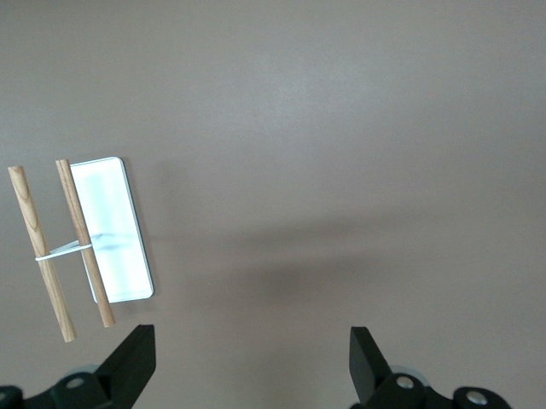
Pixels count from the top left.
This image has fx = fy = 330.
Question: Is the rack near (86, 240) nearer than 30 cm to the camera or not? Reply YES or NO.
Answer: NO

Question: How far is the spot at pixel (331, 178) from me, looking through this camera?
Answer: 50.4 cm

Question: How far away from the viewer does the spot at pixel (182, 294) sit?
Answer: 55.9 cm

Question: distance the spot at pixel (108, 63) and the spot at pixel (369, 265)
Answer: 50.9 cm

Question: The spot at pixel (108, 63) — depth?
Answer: 49.6 cm

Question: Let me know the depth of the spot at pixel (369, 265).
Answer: 52.5 cm

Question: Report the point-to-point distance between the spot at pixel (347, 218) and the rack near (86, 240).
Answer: 37.5 cm

